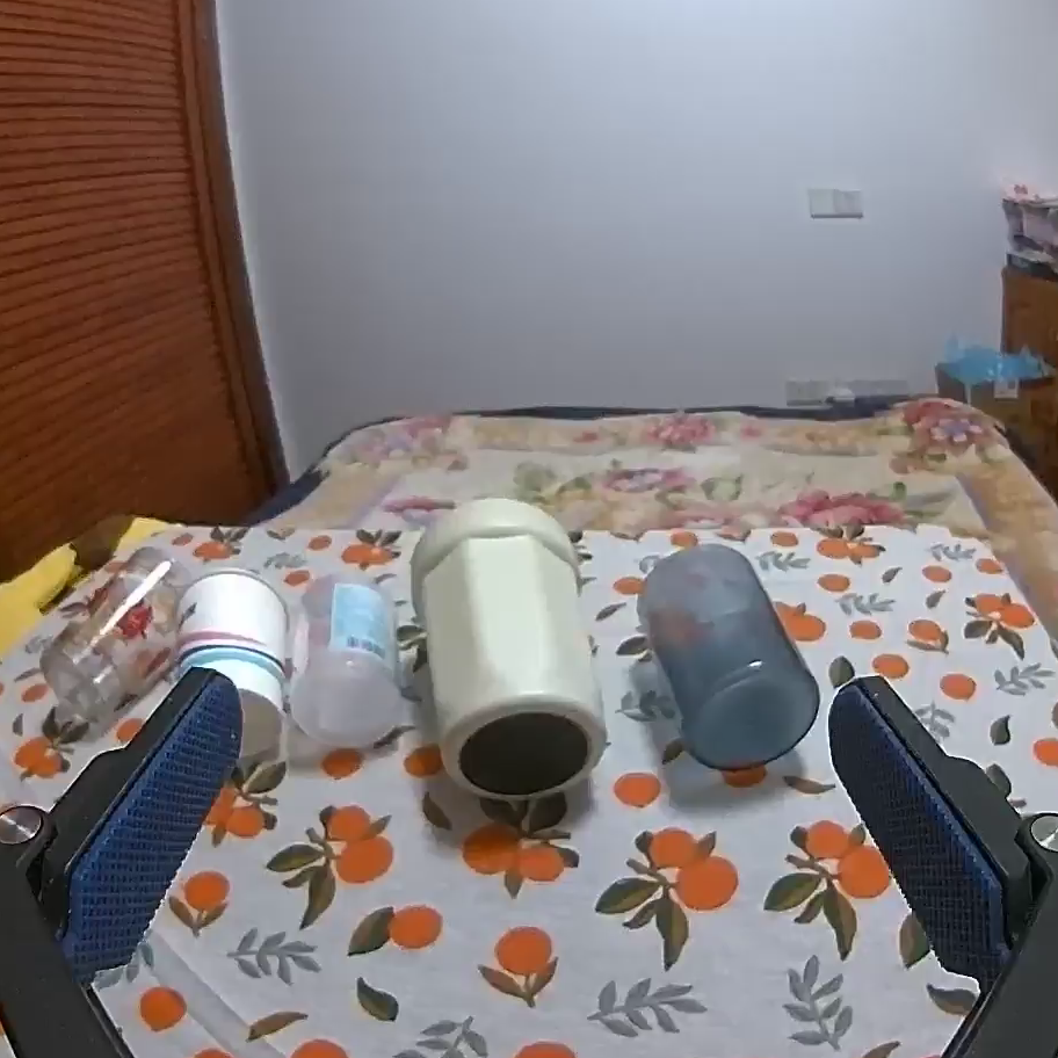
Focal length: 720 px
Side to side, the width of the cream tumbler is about 70 millimetres.
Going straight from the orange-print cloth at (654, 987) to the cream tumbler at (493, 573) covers 193 millimetres.
